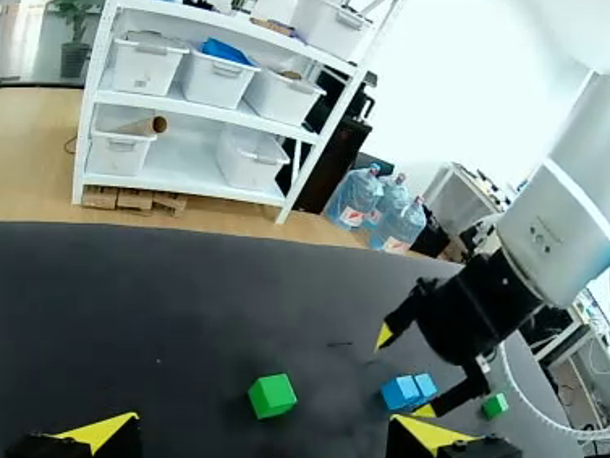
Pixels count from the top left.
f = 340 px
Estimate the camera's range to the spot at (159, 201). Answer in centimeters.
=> 155.3 cm
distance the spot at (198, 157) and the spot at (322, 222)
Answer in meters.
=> 0.894 m
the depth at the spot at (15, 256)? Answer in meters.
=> 0.267 m
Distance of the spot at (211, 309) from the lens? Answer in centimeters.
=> 34.8 cm
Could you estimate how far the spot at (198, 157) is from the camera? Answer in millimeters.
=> 1802 mm
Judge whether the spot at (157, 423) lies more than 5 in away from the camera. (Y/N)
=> Y
